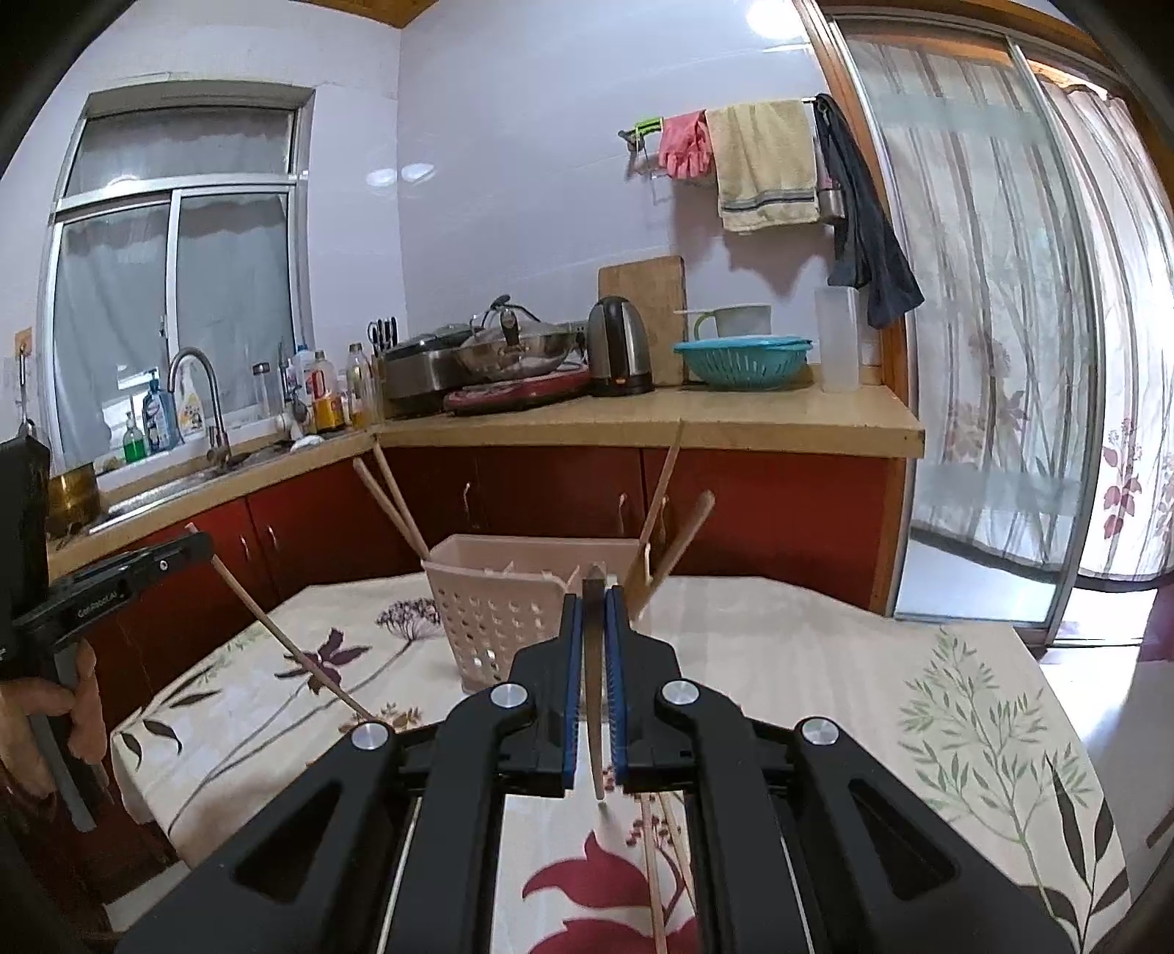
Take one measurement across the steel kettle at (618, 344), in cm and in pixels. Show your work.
Real span ≈ 13.4 cm
Endpoints: (588, 347), (647, 343)
Span in the image = √((647 - 588)² + (347 - 343)²) = 59 px
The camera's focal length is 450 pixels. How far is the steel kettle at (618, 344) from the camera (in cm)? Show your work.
Distance = focal length · real span / span in the image = 450 · 13.4 / 59 = 102.2 cm
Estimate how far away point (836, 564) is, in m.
0.568
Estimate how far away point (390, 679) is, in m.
0.420
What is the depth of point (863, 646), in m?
0.377
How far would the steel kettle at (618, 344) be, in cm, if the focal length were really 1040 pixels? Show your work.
Distance = focal length · real span / span in the image = 1040 · 13.4 / 59 = 236.2 cm
